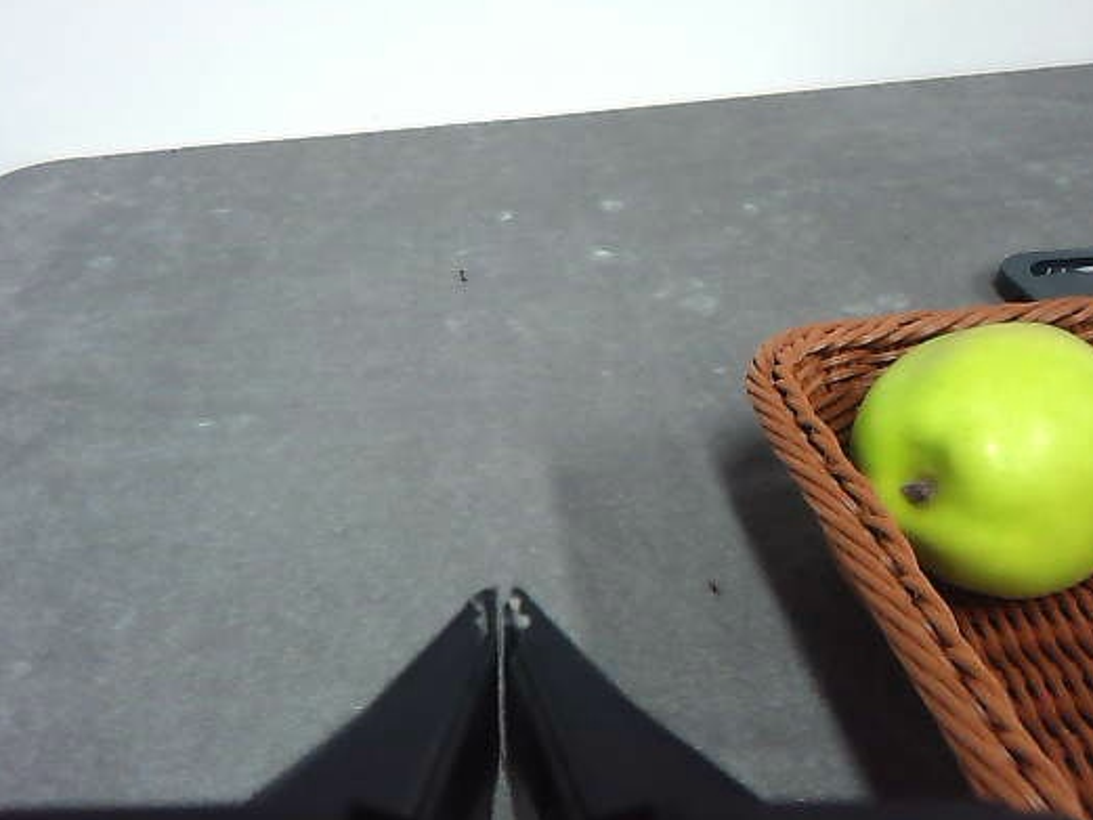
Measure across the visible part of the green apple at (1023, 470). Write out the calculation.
Actual size ≈ 7.0 cm
Opposite edges: (939, 338), (1089, 574)
Size in pixels = √((1089 − 939)² + (574 − 338)²) = 280 px
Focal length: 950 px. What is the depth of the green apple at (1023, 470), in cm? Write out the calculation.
Depth = focal length × actual size / size in pixels = 950 × 7.0 / 280 = 23.8 cm
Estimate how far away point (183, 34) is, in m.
0.675
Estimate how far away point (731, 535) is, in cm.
32.2
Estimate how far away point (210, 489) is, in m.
0.363
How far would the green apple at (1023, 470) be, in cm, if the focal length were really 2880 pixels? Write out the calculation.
Depth = focal length × actual size / size in pixels = 2880 × 7.0 / 280 = 72.0 cm
